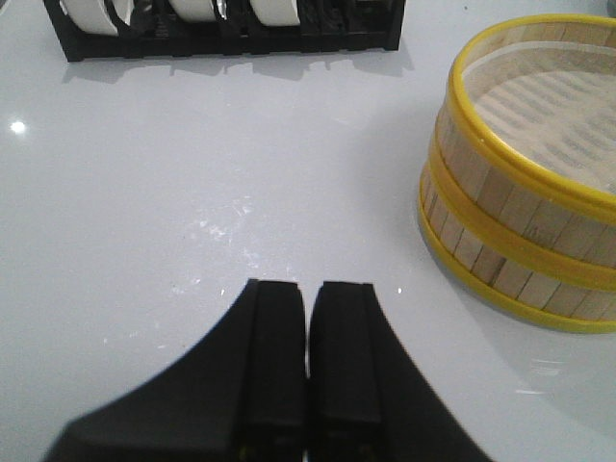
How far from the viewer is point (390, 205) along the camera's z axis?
42.2 centimetres

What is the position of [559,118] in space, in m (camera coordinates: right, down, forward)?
(0.189, -0.068, 0.358)

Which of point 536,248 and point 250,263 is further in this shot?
point 250,263

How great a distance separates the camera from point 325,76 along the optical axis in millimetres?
554

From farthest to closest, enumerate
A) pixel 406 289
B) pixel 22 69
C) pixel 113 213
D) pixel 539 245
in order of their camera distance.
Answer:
pixel 22 69, pixel 113 213, pixel 406 289, pixel 539 245

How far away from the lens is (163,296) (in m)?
0.360

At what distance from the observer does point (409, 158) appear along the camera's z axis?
1.521ft

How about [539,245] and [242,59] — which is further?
[242,59]

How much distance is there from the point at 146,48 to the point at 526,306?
1.622 feet

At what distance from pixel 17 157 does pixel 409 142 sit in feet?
1.262

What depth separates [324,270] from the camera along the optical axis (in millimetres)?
376

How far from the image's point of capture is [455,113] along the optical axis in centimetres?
31.6

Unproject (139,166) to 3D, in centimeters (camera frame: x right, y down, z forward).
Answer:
(-16.3, -4.1, 45.3)

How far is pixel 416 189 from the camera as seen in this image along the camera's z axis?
43.5cm

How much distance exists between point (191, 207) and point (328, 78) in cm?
23.9

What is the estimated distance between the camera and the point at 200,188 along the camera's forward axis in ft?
1.427

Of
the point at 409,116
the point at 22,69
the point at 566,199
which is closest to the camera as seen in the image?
the point at 566,199

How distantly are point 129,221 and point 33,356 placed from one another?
12.6 centimetres

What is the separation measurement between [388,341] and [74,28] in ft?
1.949

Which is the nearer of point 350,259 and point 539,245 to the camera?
point 539,245

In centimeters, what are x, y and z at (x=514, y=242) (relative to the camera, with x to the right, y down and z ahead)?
(13.2, 2.1, 30.6)

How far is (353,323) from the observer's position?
0.311ft

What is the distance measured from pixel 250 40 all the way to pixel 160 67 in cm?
11.3
